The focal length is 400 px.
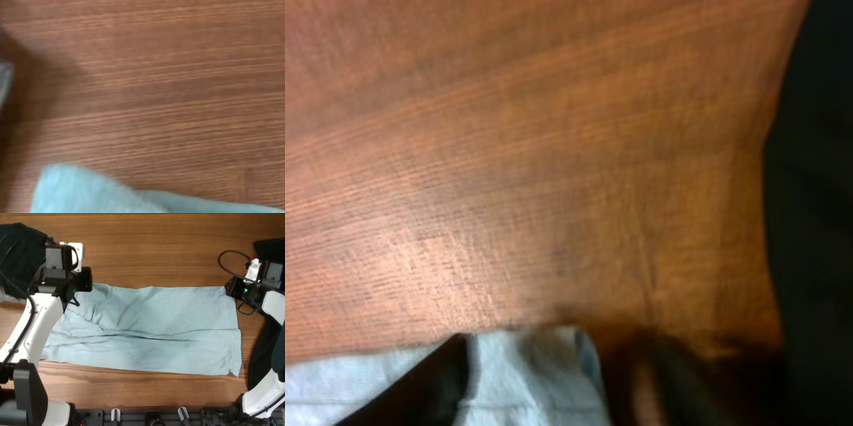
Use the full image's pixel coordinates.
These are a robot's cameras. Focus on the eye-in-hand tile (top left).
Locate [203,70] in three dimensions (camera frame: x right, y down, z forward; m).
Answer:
(0.039, -0.023, 0.252)

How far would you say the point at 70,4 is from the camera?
0.273 m

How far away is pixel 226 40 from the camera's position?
25.7 cm

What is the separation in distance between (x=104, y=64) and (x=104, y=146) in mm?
53

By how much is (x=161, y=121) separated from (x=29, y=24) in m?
0.107

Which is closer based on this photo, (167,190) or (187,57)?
(167,190)

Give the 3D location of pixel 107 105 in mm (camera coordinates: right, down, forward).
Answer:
(-21, 0, 249)

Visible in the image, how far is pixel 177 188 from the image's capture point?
229mm

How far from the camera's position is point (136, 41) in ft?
0.857

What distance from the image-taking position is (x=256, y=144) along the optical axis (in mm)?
234

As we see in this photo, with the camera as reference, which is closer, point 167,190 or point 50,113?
point 167,190

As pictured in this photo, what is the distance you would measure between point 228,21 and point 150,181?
117mm

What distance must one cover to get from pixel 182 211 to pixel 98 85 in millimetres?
93

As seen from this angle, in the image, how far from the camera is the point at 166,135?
0.240m

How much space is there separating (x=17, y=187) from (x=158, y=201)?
8.2cm

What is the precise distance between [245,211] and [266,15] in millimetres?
131

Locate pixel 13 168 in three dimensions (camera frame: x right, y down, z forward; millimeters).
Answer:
(-75, 37, 241)

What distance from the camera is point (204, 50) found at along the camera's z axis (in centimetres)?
25.6

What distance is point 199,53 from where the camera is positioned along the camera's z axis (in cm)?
25.6

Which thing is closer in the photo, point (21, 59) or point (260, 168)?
point (260, 168)

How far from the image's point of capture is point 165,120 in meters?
0.243
